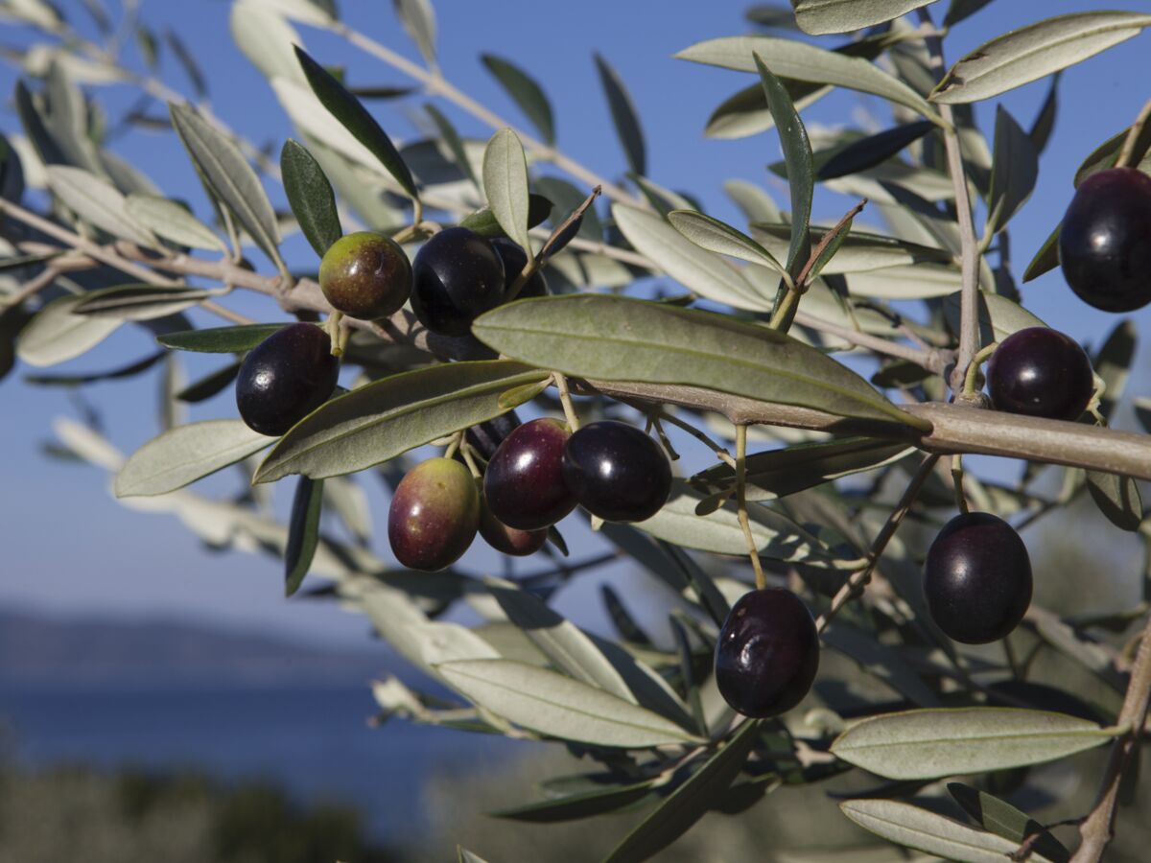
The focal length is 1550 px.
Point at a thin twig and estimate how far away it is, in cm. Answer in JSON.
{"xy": [880, 543], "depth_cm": 25.0}
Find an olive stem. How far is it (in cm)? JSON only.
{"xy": [962, 215], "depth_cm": 28.9}
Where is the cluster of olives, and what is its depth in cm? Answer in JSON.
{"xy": [526, 491], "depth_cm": 23.7}
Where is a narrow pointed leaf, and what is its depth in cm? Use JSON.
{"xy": [675, 352], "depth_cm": 20.5}
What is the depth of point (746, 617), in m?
0.236
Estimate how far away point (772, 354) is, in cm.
21.1
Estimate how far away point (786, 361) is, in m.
0.212
